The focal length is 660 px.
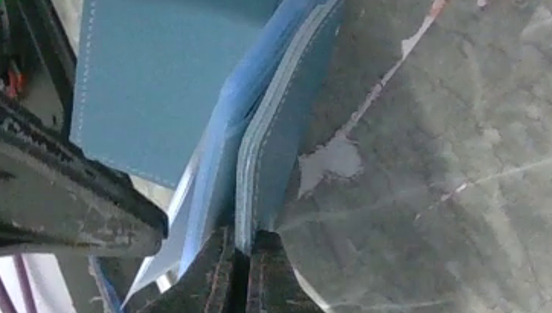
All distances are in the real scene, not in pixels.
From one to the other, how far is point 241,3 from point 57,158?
84 millimetres

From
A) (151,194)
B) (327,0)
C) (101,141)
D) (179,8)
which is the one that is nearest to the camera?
(327,0)

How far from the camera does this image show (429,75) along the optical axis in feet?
0.560

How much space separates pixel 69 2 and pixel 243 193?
10.71 inches

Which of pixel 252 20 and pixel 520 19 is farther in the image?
pixel 252 20

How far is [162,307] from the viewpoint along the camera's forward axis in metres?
0.097

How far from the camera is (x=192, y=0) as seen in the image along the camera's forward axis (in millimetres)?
194

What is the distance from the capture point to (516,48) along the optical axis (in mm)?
150

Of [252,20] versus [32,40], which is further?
[32,40]

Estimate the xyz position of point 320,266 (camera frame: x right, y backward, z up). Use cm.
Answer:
(1.5, -21.6, -3.6)

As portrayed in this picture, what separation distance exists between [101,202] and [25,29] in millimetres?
295

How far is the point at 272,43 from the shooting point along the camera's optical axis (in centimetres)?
16.0

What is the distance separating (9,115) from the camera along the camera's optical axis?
122 millimetres

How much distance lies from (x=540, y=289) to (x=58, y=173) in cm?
11.0

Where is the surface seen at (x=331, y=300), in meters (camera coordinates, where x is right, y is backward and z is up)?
(0.018, -0.214, -0.046)

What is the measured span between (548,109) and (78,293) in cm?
32.0

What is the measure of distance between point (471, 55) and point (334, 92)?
0.165ft

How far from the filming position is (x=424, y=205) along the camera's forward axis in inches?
6.99

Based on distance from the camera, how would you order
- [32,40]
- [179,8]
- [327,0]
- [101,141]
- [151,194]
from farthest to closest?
[32,40]
[151,194]
[101,141]
[179,8]
[327,0]

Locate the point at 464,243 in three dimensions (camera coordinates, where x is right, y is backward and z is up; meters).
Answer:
(0.048, -0.169, -0.022)

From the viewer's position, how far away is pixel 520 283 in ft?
0.515

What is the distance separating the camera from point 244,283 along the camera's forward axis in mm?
113

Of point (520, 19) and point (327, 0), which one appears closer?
point (520, 19)
